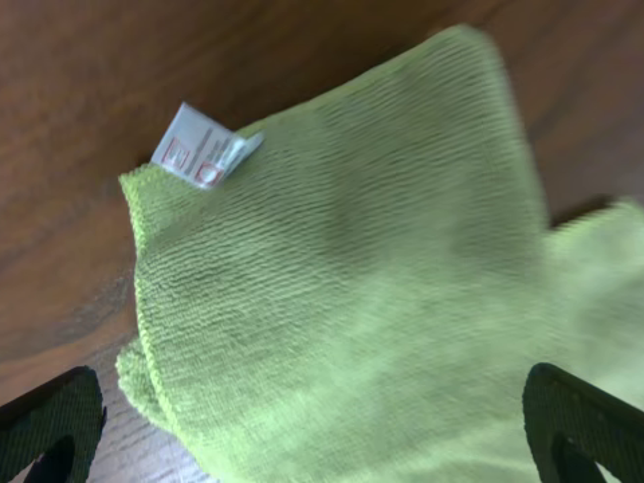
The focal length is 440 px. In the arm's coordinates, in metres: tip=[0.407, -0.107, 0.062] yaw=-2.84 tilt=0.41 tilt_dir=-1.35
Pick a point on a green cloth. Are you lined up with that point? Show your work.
Green cloth: at (391, 269)
Where the gripper would land: (300, 342)
Error right in the picture ≈ 0.031 m
Error up in the picture ≈ 0.024 m
Picture right, in the arm's axes = (cos(yaw), sin(yaw)) = (cos(-2.84), sin(-2.84)) = (-0.955, -0.297)
Picture up, in the arm's axes = (-sin(yaw), cos(yaw)) = (0.297, -0.955)
Move = error right × picture right + error up × picture up = 0.031 × (-0.955, -0.297) + 0.024 × (0.297, -0.955) = (-0.022, -0.032) m
Goal = tip + move = (0.407, -0.107) + (-0.022, -0.032) = (0.385, -0.139) m
Distance to move = √((-0.022)² + (-0.032)²) = 0.039 m
Lined up (within 0.02 m)? 0.039 ≥ 0.02, so no
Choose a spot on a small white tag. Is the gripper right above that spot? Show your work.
Small white tag: at (200, 145)
Where the gripper would land: (300, 342)
Error right in the picture ≈ -0.033 m
Error up in the picture ≈ 0.064 m
Picture right, in the arm's axes = (cos(yaw), sin(yaw)) = (cos(-2.84), sin(-2.84)) = (-0.955, -0.297)
Picture up, in the arm's axes = (-sin(yaw), cos(yaw)) = (0.297, -0.955)
Move = error right × picture right + error up × picture up = -0.033 × (-0.955, -0.297) + 0.064 × (0.297, -0.955) = (0.051, -0.051) m
Goal = tip + move = (0.407, -0.107) + (0.051, -0.051) = (0.458, -0.158) m
Distance to move = √(0.051² + (-0.051)²) = 0.072 m
Lined up (within 0.02 m)? 0.072 ≥ 0.02, so no
